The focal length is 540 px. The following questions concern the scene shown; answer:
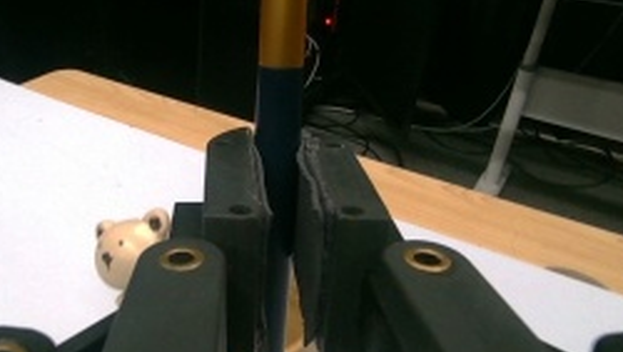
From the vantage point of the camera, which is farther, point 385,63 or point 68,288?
point 385,63

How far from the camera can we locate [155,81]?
1536 mm

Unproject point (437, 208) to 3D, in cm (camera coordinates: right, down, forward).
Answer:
(9.2, 2.4, 42.6)

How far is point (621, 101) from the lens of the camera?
1.491m

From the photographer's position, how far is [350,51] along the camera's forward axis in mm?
1934

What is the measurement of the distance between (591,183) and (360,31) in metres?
0.869

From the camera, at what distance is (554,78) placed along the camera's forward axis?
1.539 metres

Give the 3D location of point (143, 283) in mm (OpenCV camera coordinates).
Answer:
(-21, 13, 64)

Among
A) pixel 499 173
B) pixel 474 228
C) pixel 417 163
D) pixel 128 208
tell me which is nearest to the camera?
pixel 128 208

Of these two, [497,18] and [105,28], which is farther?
[497,18]

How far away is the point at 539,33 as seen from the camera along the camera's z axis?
4.771ft

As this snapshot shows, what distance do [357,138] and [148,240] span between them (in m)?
1.773

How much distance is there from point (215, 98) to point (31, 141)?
110.7 centimetres

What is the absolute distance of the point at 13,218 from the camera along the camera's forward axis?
337 mm

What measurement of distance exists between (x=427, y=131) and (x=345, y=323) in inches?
79.20

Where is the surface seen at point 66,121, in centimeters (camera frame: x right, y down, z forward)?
(-21.8, -4.9, 45.5)

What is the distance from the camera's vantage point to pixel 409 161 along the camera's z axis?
185.2 cm

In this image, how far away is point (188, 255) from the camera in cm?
7.1

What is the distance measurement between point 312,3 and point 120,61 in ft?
2.542

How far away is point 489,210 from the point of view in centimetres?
43.1

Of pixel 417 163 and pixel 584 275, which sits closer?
pixel 584 275

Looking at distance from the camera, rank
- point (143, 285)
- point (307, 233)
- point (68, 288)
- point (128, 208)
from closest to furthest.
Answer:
point (143, 285) → point (307, 233) → point (68, 288) → point (128, 208)

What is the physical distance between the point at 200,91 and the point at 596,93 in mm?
1035
